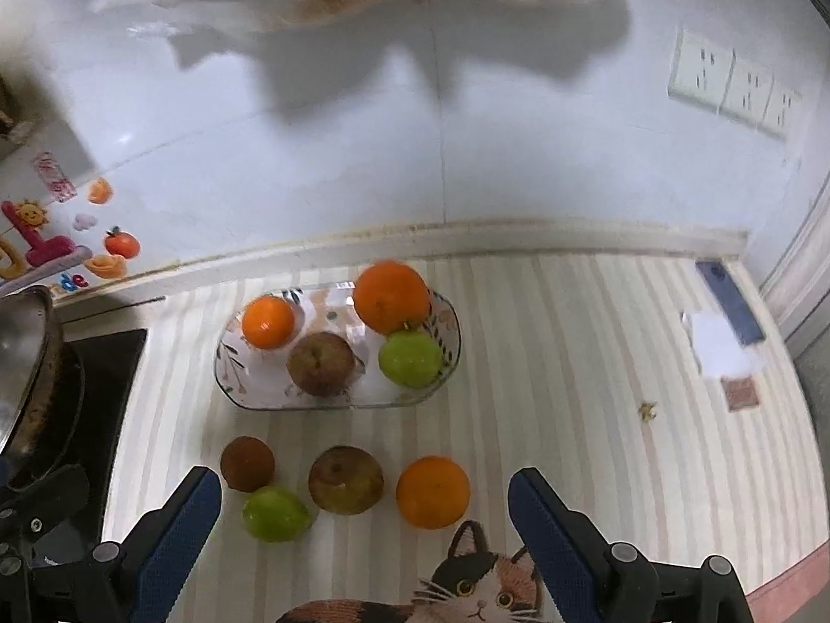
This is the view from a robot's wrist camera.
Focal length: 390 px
<question>Which direction, right or left, would the orange at (434, 492) need to go to end up on the other side of the brown fruit at (248, 464) as seen by the camera?
[A] right
[B] left</question>
<answer>B</answer>
<question>If the orange at (434, 492) slid steadily rightward across the picture while the brown fruit at (248, 464) stayed put, would their side-to-side gap shrink at first?
[A] no
[B] yes</question>
<answer>A</answer>
